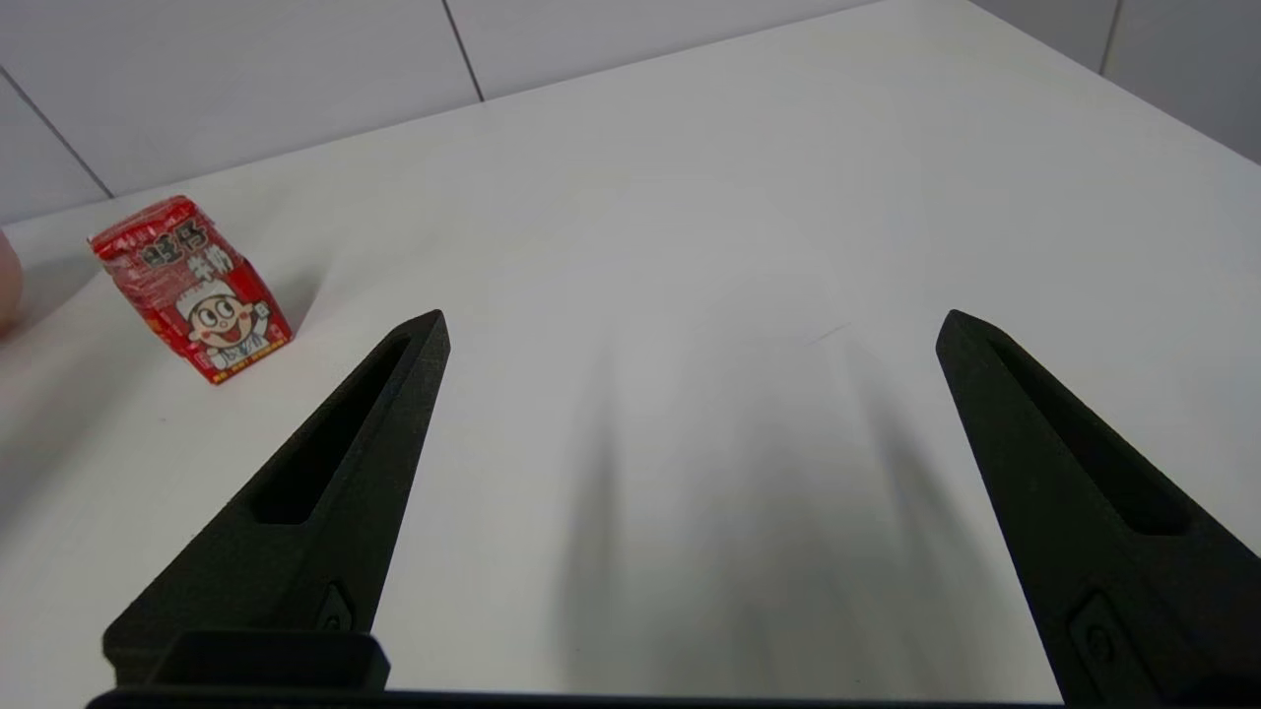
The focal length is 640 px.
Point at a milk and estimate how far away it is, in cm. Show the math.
Pixel: (191, 286)
Endpoints: (148, 324), (236, 252)
Apparent size = sqrt((236 - 148)**2 + (324 - 252)**2) = 114 px
True size ~ 5.1 cm
Depth = focal length * true size / apparent size = 640 * 5.1 / 114 = 28.6 cm
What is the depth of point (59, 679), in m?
0.210
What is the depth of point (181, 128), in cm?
51.6
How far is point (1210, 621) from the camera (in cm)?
6.9
